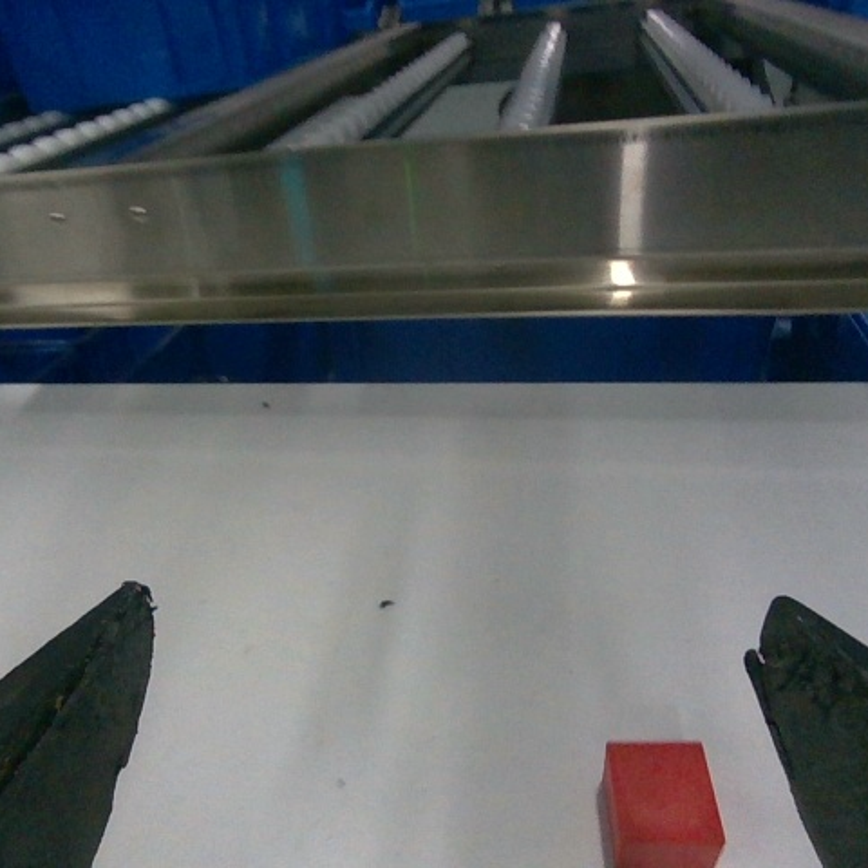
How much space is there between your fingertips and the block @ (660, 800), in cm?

19.0 centimetres in a straight line.

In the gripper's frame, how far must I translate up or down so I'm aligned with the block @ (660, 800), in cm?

It's 15.4 centimetres down in the gripper's frame.

